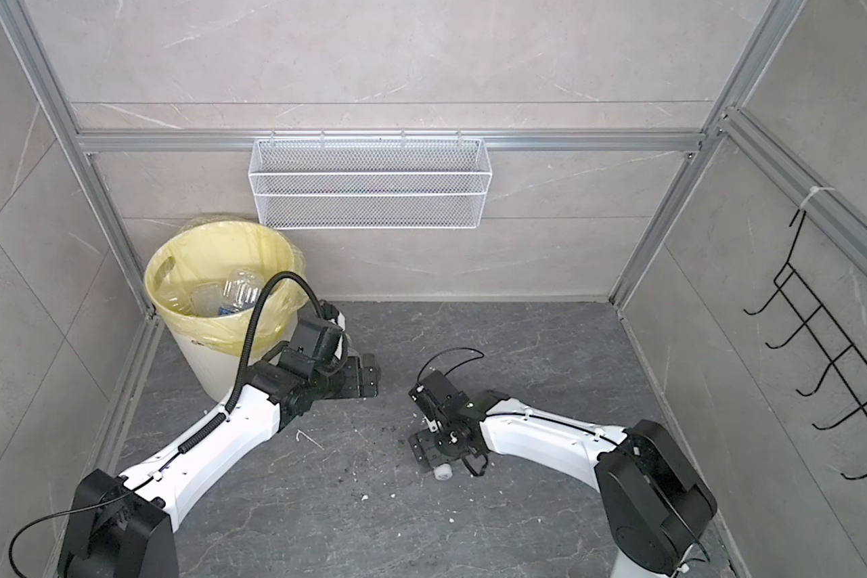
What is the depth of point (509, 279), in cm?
122.7
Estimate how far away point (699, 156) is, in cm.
95.0
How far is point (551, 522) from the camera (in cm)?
88.4
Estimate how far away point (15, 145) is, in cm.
81.9
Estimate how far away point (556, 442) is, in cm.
56.3
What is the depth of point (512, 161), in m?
0.99
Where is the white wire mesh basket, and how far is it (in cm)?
(323, 170), 99.9 cm
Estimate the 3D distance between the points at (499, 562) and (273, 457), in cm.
45.2
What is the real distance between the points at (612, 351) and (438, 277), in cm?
43.9
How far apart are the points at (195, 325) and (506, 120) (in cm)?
67.7
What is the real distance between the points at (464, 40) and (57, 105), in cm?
71.3
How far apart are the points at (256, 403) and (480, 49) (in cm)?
69.6
